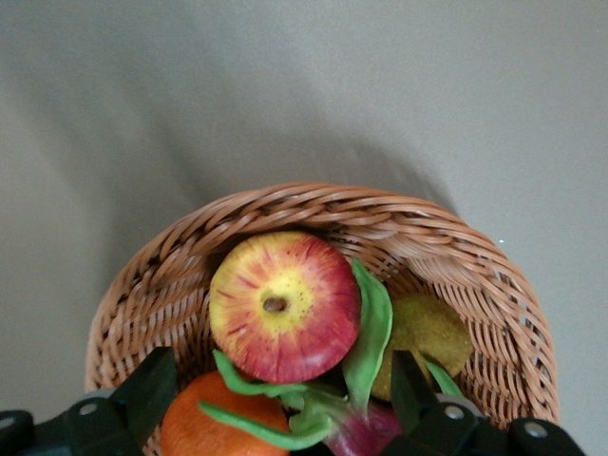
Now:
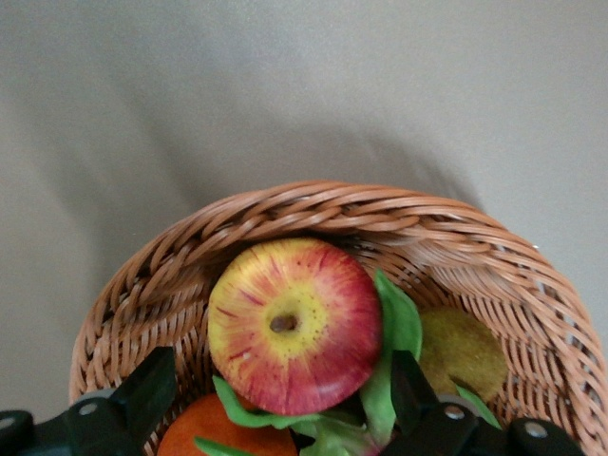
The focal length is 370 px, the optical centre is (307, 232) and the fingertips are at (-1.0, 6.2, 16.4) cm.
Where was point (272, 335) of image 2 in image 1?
[265, 314]
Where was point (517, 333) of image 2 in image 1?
[480, 316]
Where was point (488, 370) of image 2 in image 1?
[454, 347]
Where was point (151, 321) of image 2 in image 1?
[158, 304]
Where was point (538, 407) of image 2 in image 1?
[499, 381]
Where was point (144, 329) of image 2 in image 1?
[152, 311]
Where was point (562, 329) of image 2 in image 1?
[516, 311]
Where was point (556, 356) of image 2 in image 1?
[511, 335]
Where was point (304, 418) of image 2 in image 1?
[292, 388]
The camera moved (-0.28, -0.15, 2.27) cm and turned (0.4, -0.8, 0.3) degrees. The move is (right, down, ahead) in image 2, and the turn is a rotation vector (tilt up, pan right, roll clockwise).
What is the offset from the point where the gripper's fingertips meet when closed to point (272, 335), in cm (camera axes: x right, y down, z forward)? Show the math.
In image 1: (265, 314)
Lens distortion: small
Without the rotation = (265, 314) rotated by (-0.4, 0.8, -0.3) degrees = (271, 317)
Disparity in y = 317 - 335 = -18 px
Pixels from centre = 317 - 232 = 85 px
Depth = (focal length * move down - pixels from centre * move ahead) / disparity = (370 * (-0.15) - 85 * 2.27) / (-18) = (-55.5 - 192.95) / (-18) = -248.45 / (-18) = 13.8 cm
Right of the camera = (x - centre x) * depth / focal length = (272 - 307) * 13.8 / 370 = -1.3 cm
Down from the camera = (y - centre y) * depth / focal length = (335 - 232) * 13.8 / 370 = 3.8 cm
From the fingertips = (right, down, depth) - fingertips = (-1.3, 3.8, 13.8) - (-1.0, 6.2, 16.4) = (-0.3, -2.4, -2.6) cm
Between the fingers? no
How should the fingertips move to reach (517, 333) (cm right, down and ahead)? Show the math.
In image 1: (480, 316)
Lens distortion: small
Without the rotation = (480, 316) rotated by (-0.4, 0.8, -0.3) degrees = (487, 318)
Disparity in x = 487 - 517 = -30 px
Pixels from centre = 487 - 307 = 180 px
Depth = (focal length * move right - pixels from centre * move ahead) / disparity = (370 * (-0.28) - 180 * 2.27) / (-30) = (-103.6 - 408.6) / (-30) = -512.2 / (-30) = 17.1 cm
Right of the camera ≈ 9.8 cm
Down from the camera ≈ 4.8 cm
From the fingertips = (right, down, depth) - fingertips = (9.8, 4.8, 17.1) - (-1.0, 6.2, 16.4) = (10.8, -1.4, 0.7) cm
Between the fingers? no
